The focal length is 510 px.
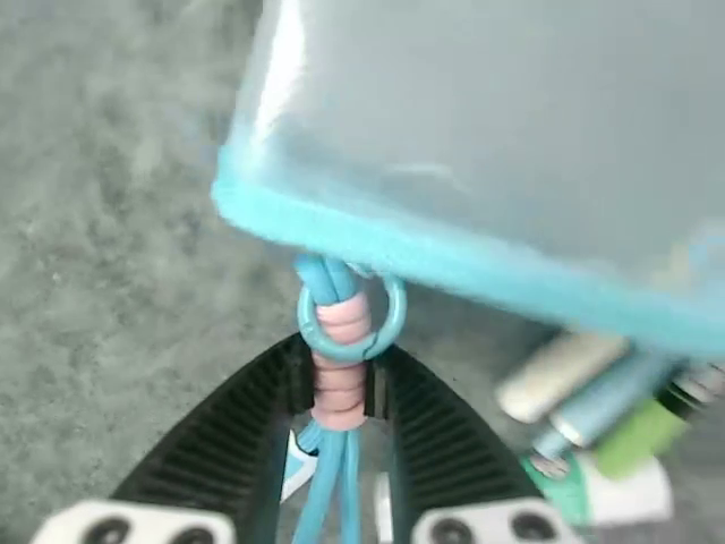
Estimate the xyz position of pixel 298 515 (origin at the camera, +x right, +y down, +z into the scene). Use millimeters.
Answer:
(-20, 85, 176)

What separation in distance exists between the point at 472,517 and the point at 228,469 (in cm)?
4.1

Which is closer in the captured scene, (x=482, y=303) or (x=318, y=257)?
(x=318, y=257)

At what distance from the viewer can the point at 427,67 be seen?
11.9cm

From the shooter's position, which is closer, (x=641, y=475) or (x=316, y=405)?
(x=316, y=405)

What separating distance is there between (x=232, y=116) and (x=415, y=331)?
0.075 m

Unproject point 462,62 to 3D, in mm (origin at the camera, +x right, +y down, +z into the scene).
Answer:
(24, -47, 119)

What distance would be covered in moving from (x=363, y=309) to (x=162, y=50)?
75mm

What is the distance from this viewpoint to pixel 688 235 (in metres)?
0.135

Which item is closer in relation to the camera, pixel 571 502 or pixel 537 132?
pixel 537 132

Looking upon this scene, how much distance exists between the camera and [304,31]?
4.55 inches

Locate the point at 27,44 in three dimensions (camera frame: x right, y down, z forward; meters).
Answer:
(-0.074, -0.050, 0.116)

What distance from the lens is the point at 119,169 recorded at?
12.7cm

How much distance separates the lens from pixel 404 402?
108mm

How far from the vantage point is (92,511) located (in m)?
0.073

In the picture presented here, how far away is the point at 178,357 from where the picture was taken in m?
0.150

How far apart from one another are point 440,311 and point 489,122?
5.2cm

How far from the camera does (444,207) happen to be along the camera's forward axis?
13.2 cm

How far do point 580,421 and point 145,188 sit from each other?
0.135m

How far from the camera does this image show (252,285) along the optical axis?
141 mm

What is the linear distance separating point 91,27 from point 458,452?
0.118 m
